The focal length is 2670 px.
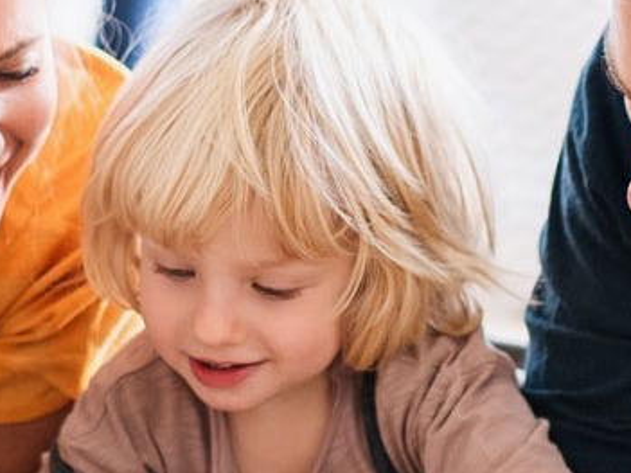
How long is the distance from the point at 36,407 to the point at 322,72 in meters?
0.32

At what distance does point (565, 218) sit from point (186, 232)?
0.24m

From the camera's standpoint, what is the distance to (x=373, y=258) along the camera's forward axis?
1468mm

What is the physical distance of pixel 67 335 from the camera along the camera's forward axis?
65.9 inches

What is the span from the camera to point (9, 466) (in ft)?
5.43

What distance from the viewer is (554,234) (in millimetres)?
1574

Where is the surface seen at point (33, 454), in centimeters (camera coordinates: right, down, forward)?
(-18, 14, 167)

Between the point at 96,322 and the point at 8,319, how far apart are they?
6cm

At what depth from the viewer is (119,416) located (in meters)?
1.55

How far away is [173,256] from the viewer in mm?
1465

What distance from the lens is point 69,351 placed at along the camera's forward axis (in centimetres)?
167

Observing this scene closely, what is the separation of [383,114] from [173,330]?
169mm

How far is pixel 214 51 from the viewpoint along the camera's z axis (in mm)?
1500

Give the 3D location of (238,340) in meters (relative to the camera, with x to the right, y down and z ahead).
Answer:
(-0.04, 0.06, 1.45)

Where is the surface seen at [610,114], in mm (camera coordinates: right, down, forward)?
(163, -68, 1501)

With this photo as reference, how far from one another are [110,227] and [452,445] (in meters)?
0.23

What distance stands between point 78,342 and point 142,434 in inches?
5.5

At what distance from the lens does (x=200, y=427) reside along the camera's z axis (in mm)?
1566
